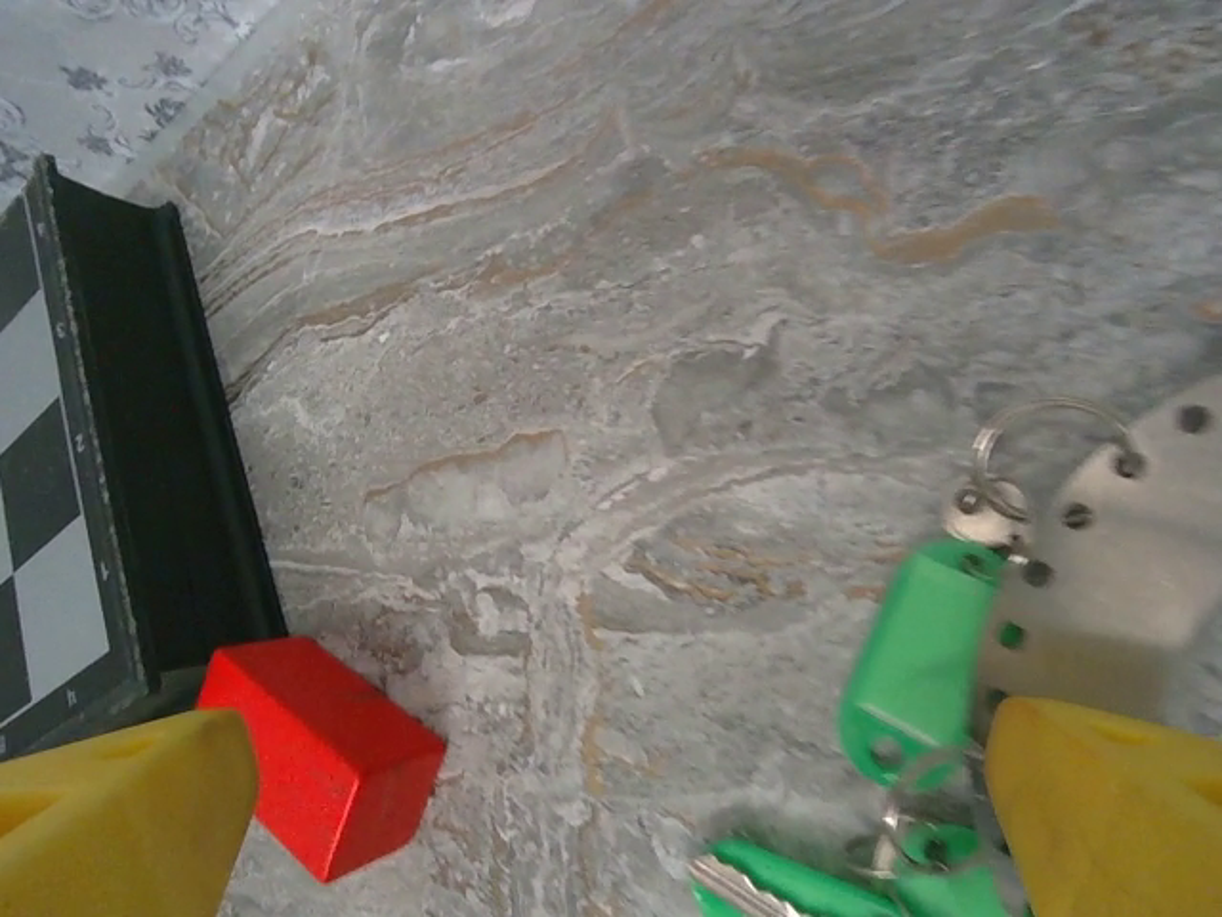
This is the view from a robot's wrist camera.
Give me the longest visible dimension of the green tag seen at (905, 702). Give it in cm.
=> ~4.7 cm.
Distance from camera: which is greater, the red block seen at (350, 765) or the green tag seen at (905, 702)?
=> The red block.
